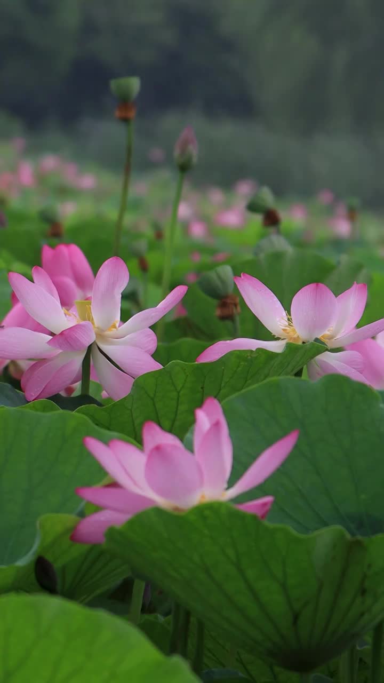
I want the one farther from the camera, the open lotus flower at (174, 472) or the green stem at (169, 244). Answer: The green stem
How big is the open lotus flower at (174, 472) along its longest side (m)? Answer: 0.21 m
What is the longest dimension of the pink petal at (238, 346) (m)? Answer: 0.10 m
